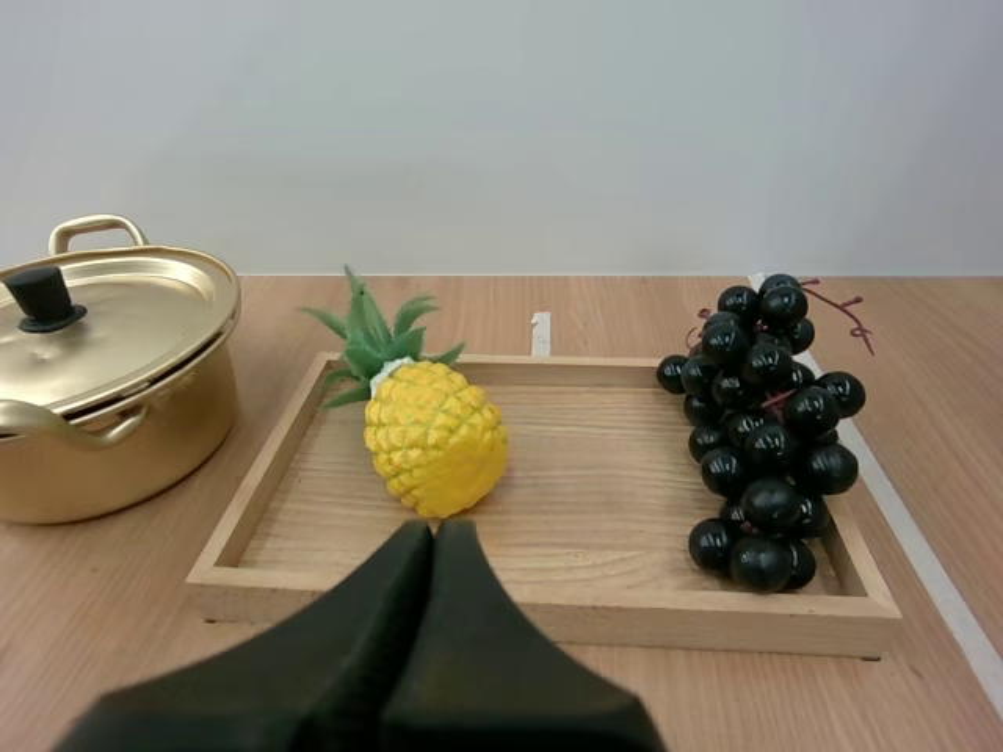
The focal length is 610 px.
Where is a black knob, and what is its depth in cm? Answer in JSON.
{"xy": [39, 290], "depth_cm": 27.6}
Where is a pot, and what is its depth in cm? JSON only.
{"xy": [116, 372], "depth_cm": 26.4}
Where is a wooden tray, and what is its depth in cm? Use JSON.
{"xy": [593, 509], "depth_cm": 27.4}
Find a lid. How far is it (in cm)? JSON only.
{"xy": [144, 306], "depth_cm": 30.8}
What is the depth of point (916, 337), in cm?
39.4
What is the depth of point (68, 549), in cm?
27.6
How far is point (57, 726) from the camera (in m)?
0.21
